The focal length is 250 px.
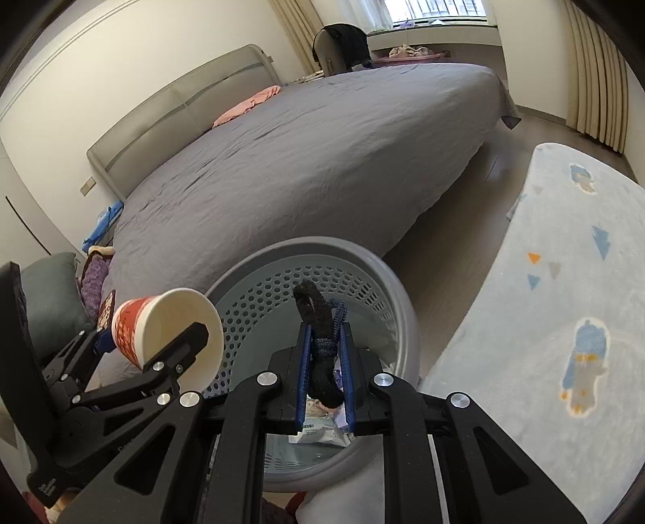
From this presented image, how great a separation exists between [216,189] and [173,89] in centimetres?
200.4

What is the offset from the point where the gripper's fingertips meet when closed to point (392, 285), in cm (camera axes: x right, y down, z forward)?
(5.5, -2.8, 7.0)

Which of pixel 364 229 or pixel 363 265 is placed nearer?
pixel 363 265

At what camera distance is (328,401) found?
10.4 cm

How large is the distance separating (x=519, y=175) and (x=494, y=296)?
116.8 cm

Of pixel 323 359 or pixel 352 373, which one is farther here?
pixel 323 359

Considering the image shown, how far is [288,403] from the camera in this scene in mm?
70

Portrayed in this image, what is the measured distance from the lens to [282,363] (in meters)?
0.09

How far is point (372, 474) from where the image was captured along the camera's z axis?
0.432ft

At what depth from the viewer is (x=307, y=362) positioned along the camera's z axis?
94 millimetres

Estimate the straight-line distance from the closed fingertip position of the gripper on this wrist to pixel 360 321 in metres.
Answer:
0.23

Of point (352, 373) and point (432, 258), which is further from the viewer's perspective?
point (432, 258)

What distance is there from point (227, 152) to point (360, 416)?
0.88m

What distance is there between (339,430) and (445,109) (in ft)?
2.56

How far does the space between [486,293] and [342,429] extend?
298 mm

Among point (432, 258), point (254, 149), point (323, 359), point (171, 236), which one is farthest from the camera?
point (432, 258)

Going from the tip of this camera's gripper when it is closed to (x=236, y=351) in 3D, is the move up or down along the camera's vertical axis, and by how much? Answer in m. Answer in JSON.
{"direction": "down", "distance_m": 0.073}

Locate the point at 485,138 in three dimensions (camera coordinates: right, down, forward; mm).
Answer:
(641, -541, 715)

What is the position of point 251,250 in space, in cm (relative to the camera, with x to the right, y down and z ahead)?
(-11.0, -3.8, 36.8)

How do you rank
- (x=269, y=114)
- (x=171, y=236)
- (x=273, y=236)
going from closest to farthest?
(x=273, y=236), (x=171, y=236), (x=269, y=114)

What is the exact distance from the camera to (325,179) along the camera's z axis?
15.76 inches

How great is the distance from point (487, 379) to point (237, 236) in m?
0.36

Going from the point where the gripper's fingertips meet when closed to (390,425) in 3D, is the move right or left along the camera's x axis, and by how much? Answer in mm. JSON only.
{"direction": "right", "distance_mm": 18}

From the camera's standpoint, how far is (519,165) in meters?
0.89

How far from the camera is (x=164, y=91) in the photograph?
1360 mm

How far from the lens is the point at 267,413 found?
0.07 m

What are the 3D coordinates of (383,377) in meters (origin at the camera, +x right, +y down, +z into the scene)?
(0.020, 0.035, 0.078)
